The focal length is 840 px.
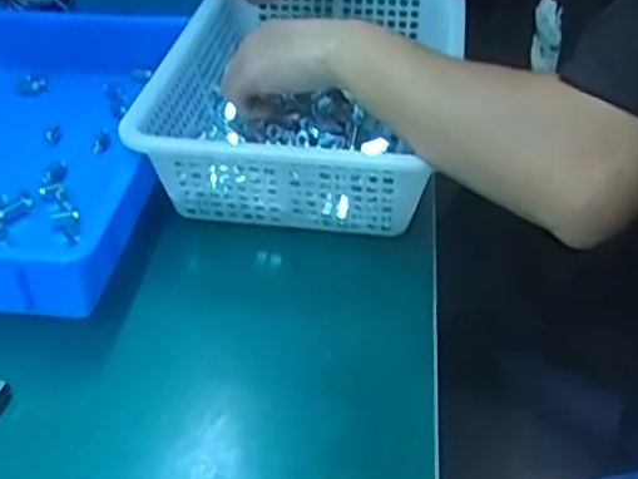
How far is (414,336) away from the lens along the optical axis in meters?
0.514

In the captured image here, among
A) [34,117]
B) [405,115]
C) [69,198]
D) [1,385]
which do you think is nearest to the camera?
[1,385]

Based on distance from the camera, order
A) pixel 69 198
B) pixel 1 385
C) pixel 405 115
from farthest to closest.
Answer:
pixel 69 198 > pixel 405 115 > pixel 1 385

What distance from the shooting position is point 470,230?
62.2 centimetres

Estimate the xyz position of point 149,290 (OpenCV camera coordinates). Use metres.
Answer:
(-0.116, 0.035, 0.571)

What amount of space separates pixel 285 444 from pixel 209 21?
386 millimetres

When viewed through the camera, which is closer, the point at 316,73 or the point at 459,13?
the point at 316,73

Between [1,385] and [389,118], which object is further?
[389,118]

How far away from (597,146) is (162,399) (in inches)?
11.39

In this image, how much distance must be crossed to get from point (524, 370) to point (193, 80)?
0.365 m

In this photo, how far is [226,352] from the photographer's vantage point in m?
0.523

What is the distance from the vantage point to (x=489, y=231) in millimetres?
611

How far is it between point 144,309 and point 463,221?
238 mm

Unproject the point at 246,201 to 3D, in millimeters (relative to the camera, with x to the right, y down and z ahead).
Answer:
(-52, -27, 599)

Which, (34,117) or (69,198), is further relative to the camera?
(34,117)

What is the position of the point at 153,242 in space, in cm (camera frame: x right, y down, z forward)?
(-11.7, 0.2, 59.1)

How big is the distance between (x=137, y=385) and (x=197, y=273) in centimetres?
10.2

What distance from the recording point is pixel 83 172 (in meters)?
0.664

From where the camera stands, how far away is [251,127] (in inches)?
26.01

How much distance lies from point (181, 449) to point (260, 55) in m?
0.285

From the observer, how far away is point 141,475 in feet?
1.502

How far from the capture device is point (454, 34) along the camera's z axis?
0.670 m

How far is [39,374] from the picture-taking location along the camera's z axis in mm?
509
